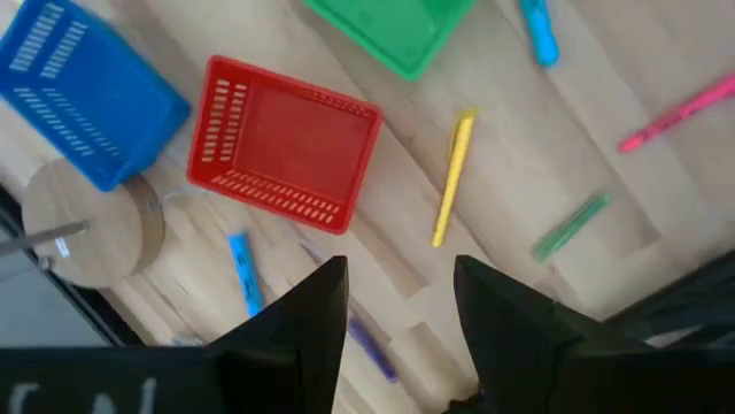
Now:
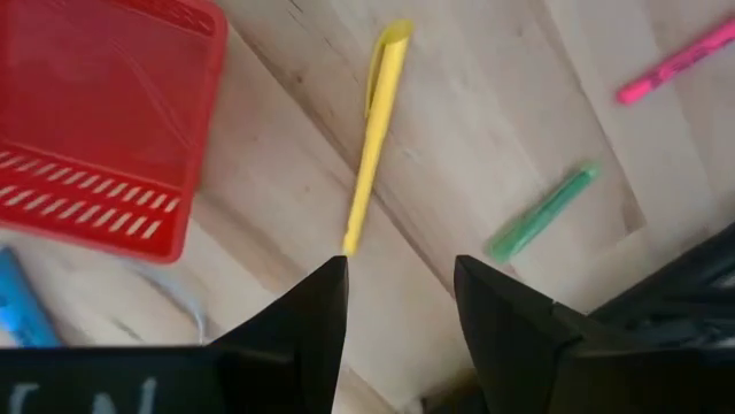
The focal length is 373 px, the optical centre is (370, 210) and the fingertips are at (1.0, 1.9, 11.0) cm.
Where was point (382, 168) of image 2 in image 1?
[459, 193]
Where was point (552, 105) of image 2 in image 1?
[573, 153]
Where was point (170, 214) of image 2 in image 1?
[338, 213]
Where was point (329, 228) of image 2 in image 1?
[424, 230]
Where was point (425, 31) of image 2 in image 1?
[486, 111]
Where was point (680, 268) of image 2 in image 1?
[696, 277]
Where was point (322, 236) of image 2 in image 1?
[419, 234]
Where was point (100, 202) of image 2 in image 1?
[303, 204]
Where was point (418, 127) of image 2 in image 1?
[482, 167]
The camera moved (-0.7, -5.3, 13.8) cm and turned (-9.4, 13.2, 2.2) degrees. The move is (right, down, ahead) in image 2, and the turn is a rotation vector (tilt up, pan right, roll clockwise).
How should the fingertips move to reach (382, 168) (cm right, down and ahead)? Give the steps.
Same point in image 1: (459, 193)
Lens distortion: small
Without the rotation = (459, 193) rotated by (9.4, -13.2, -2.2) degrees = (370, 130)
Parallax in y = 130 - 168 = -38 px
Pixels from centre = 130 - 210 = -80 px
Depth = (focal length · move down - pixels from centre · move ahead) / parallax = (373 · (-5.3) - (-80) · 13.8) / (-38) = (-1976.9 - (-1104)) / (-38) = -872.9 / (-38) = 23.0 cm
Right of the camera = (x - centre x) · depth / focal length = (382 - 370) · 23.0 / 373 = 0.7 cm
Down from the camera = (y - centre y) · depth / focal length = (168 - 210) · 23.0 / 373 = -2.6 cm
Offset = (right, down, depth) - fingertips = (0.7, -2.6, 23.0) - (1.0, 1.9, 11.0) = (-0.3, -4.5, 12.0) cm
Between the fingers? no
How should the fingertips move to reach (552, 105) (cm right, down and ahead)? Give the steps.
Same point in image 1: (573, 153)
Lens distortion: small
Without the rotation = (573, 153) rotated by (9.4, -13.2, -2.2) degrees = (475, 90)
Parallax in x = 475 - 552 = -77 px
Pixels from centre = 475 - 370 = 105 px
Depth = (focal length · move right - pixels from centre · move ahead) / parallax = (373 · (-0.7) - 105 · 13.8) / (-77) = (-261.1 - 1449) / (-77) = -1710.1 / (-77) = 22.2 cm
Right of the camera ≈ 11.0 cm
Down from the camera ≈ -6.3 cm
Offset = (right, down, depth) - fingertips = (11.0, -6.3, 22.2) - (1.0, 1.9, 11.0) = (10.0, -8.2, 11.2) cm
Between the fingers? no
